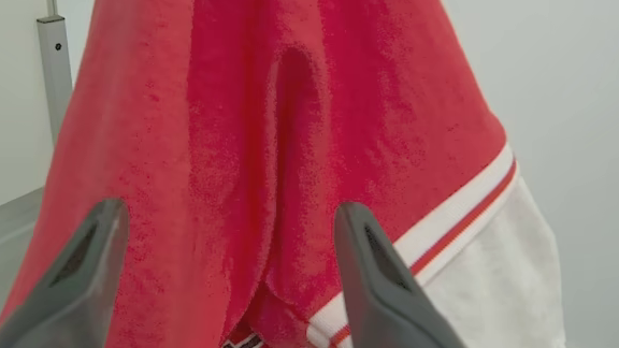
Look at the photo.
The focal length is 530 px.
quick check: the surface at <45, 29> or the clothing at <250, 23> closer to cam? Answer in a sentence.
=> From the camera's viewpoint, the closer of the surface at <45, 29> and the clothing at <250, 23> is the clothing at <250, 23>.
When you look at this photo, can you tell me which of the two, the surface at <390, 294> or the surface at <339, 35>, is positioned farther away from the camera that took it? Answer in a sentence.
=> Of the surface at <390, 294> and the surface at <339, 35>, the more remote from the camera is the surface at <339, 35>.
If I drew a straight line from the clothing at <250, 23> to the surface at <339, 35>, how long would it be? Answer in a sentence.
=> Measured in 3D, the distance from the clothing at <250, 23> to the surface at <339, 35> is 29 mm.
For this photo, is the surface at <451, 197> or the surface at <585, 261> closer to the camera? Answer in a sentence.
=> Between the surface at <451, 197> and the surface at <585, 261>, the lens is nearest to the surface at <451, 197>.
How far does the camera sit from the surface at <201, 100>? Answer in a sentence.
=> Measured from the camera, the surface at <201, 100> is 156 mm away.
In three-dimensional space, how far apart are the surface at <201, 100> and the surface at <253, 230>? Answer in a sentence.
=> The surface at <253, 230> lies at a distance from the surface at <201, 100> of about 45 mm.
Please report the distance between the lens and the surface at <253, 230>. Answer in a sentence.
=> Seen from the camera, the surface at <253, 230> lies at a depth of 170 mm.
